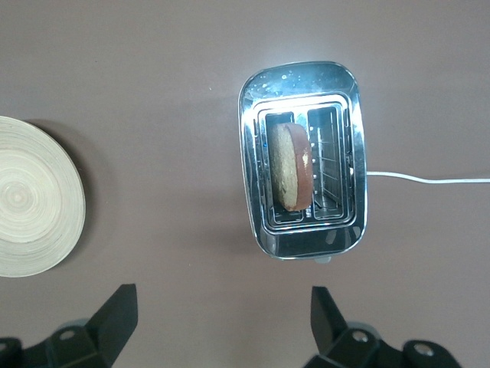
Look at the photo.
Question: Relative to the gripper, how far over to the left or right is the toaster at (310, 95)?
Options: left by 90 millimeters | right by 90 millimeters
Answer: right by 90 millimeters

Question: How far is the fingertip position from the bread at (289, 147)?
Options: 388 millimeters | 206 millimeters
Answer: 206 millimeters

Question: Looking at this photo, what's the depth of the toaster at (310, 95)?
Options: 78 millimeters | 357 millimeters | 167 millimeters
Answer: 357 millimeters

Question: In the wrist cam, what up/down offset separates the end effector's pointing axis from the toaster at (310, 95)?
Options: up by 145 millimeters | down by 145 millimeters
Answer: up by 145 millimeters

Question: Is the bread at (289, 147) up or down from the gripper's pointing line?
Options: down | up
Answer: up

